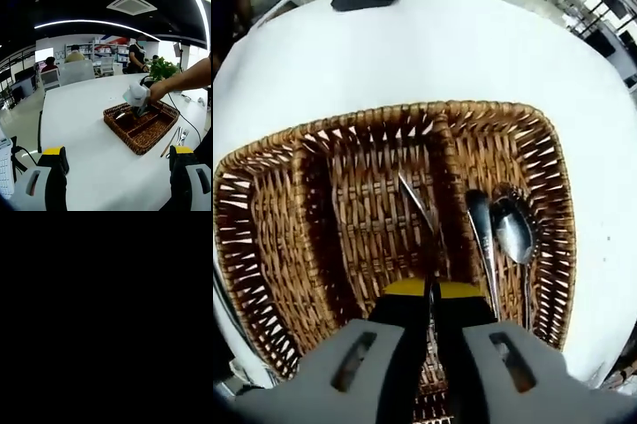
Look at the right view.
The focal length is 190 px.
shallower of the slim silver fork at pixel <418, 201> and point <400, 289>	point <400, 289>
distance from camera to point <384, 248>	13 centimetres
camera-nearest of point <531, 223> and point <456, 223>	point <456, 223>
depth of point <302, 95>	12 centimetres
